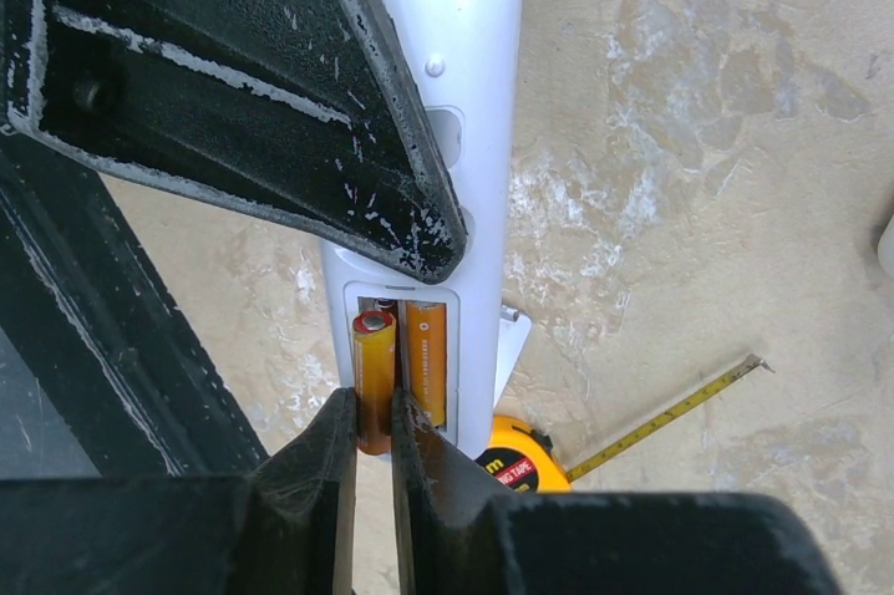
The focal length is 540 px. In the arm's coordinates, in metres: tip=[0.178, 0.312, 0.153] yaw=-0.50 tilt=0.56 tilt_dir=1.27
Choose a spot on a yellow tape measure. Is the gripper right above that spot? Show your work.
Yellow tape measure: at (752, 361)
Where the gripper would land: (413, 285)
Gap right in the picture ≈ 0.169 m
Gap up in the picture ≈ -0.033 m
Picture right, in the arm's axes = (cos(yaw), sin(yaw)) = (cos(-0.50), sin(-0.50)) = (0.878, -0.479)
Picture up, in the arm's axes = (-sin(yaw), cos(yaw)) = (0.479, 0.878)
Move = gap right × picture right + gap up × picture up = 0.169 × (0.878, -0.479) + (-0.033) × (0.479, 0.878) = (0.133, -0.110) m
Target = tip + move = (0.178, 0.312) + (0.133, -0.110) = (0.311, 0.202) m
Distance to move = √(0.133² + (-0.110)²) = 0.173 m
Lined up (within 0.02 m)? 0.173 ≥ 0.02, so no
